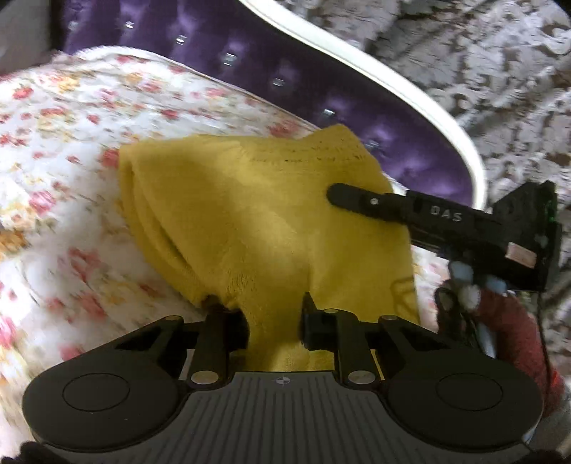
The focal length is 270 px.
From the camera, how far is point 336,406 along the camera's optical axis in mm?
51

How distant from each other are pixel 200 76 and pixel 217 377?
374 millimetres

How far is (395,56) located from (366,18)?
0.093 meters

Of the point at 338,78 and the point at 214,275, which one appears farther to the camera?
the point at 338,78

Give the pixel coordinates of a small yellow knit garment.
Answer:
[250,221]

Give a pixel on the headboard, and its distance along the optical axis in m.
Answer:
[271, 68], 0.360 m

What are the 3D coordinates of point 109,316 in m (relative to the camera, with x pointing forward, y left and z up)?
(0.111, 0.089, -0.040)

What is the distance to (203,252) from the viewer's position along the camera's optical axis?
0.128 meters

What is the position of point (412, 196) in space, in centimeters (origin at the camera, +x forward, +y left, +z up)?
(16.2, -8.7, 2.8)

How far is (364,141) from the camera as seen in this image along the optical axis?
42.4 cm

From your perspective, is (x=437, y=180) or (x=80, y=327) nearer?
(x=80, y=327)

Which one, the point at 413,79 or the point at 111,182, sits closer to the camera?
the point at 111,182

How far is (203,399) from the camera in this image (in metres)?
0.052

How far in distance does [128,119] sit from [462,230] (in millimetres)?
295

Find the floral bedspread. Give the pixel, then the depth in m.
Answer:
(64,150), 0.149 m

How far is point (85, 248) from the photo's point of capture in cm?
12.4

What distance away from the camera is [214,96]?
0.303 m

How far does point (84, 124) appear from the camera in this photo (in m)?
0.173

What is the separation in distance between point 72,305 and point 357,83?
45.9 centimetres

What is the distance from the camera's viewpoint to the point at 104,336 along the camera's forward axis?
0.339 feet
